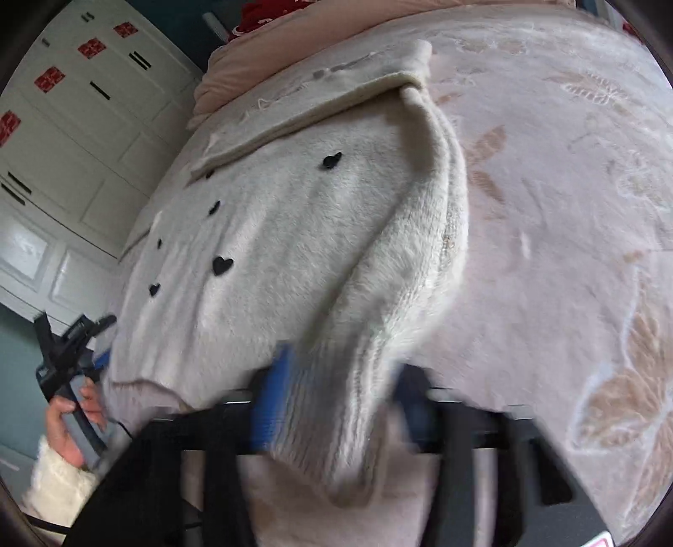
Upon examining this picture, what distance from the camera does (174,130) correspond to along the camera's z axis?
1266 mm

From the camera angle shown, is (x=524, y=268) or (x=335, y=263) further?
(x=335, y=263)

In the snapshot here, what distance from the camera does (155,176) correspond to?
1.176 metres

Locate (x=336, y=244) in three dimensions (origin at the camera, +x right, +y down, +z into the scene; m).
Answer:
(0.000, -0.019, 0.146)

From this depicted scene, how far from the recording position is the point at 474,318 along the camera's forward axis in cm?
9.7

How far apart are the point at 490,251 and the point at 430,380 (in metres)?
0.066

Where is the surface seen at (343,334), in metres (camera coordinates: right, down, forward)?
(0.003, 0.024, 0.108)

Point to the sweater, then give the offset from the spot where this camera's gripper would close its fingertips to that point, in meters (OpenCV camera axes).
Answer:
(269,236), offset (-0.049, -0.066, 0.049)

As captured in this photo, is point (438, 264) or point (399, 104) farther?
point (399, 104)

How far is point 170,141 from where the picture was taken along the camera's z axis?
124.7 centimetres

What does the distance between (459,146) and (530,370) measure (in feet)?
0.453

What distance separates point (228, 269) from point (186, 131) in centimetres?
180.4

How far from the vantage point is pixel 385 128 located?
18.2cm

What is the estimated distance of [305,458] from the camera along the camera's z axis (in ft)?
0.302

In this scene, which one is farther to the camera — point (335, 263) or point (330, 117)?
point (330, 117)

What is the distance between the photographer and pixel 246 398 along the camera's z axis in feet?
0.251

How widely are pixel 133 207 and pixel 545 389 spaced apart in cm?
161.0

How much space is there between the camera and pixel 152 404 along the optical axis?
16.4cm
